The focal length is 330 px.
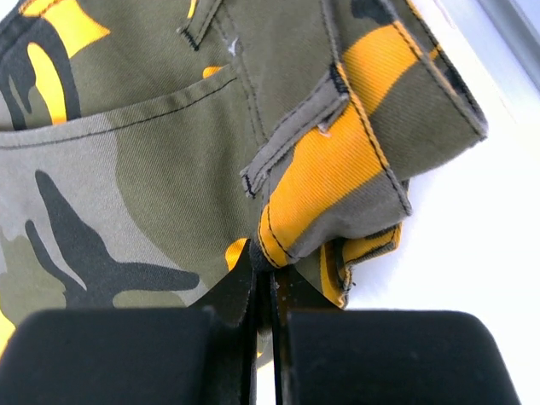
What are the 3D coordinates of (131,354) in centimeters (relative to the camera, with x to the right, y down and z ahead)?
(-1.3, 1.4, 3.1)

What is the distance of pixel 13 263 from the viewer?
0.578ft

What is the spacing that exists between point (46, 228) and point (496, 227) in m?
0.198

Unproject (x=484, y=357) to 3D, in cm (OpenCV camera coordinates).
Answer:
(2.0, 1.5, 3.1)

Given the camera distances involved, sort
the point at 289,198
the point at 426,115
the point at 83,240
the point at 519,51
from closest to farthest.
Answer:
the point at 426,115, the point at 289,198, the point at 519,51, the point at 83,240

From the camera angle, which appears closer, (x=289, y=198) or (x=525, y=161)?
(x=289, y=198)

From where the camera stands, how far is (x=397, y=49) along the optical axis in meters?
0.073

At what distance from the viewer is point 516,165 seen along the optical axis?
4.73 inches

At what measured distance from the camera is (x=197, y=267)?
0.473 ft

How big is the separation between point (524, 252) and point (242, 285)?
0.345ft

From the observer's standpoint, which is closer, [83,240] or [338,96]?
[338,96]

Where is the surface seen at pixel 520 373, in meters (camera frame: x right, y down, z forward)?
(0.096, 0.066, 0.127)

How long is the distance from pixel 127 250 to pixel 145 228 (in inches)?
0.62

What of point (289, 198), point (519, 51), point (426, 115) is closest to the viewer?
point (426, 115)

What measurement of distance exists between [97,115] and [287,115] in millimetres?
88

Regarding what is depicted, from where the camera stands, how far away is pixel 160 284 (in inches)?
5.93

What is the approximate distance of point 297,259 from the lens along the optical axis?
10.5 centimetres

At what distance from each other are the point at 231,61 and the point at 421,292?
0.121 meters

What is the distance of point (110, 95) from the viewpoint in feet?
0.457

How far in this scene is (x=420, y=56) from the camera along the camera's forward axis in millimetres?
71

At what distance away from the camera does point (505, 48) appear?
0.392 ft

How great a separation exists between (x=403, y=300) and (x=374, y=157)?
0.279ft
